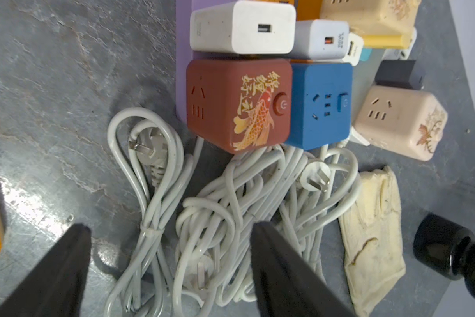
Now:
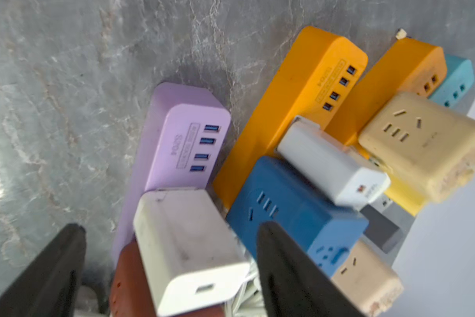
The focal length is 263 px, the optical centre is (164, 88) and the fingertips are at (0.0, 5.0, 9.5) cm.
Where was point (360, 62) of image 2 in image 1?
out of view
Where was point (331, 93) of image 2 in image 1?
out of view
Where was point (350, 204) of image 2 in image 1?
[328, 56]
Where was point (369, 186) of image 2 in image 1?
[336, 37]
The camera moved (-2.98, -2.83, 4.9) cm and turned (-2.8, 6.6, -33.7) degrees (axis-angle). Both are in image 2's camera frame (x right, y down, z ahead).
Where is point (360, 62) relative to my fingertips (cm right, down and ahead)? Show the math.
Same point in image 1: out of view, so can't triangulate
Depth ≈ 20.0 cm
Right of the camera ≈ 14.9 cm
Down from the camera ≈ -1.8 cm
Offset = (right, down, depth) - fingertips = (14.9, -1.8, 20.0) - (0.0, 5.0, 9.5) = (14.9, -6.8, 10.5) cm
Would the fingertips close on that exact spot? no
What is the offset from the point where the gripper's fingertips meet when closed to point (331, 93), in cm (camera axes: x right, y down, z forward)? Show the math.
Same point in image 1: out of view, so can't triangulate
Depth ≈ 21.0 cm
Right of the camera = (x - centre x) × depth / focal length = (331 - 164) × 21.0 / 263 = 13.3 cm
Down from the camera = (y - centre y) × depth / focal length = (93 - 88) × 21.0 / 263 = 0.4 cm
Offset = (right, down, depth) - fingertips = (13.3, 0.4, 21.0) - (0.0, 5.0, 9.5) = (13.3, -4.6, 11.5) cm
Would the fingertips close on that exact spot? no
